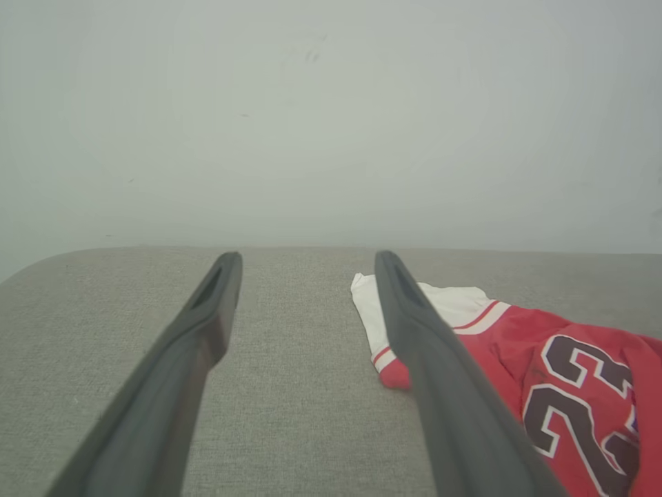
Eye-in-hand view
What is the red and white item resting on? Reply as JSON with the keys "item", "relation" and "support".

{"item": "red and white item", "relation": "on", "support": "grey surface"}

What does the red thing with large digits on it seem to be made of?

Fabric

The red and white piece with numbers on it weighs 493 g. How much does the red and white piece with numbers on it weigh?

It weighs 493 g.

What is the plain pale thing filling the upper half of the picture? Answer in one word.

Wall

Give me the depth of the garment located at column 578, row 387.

20.7 cm

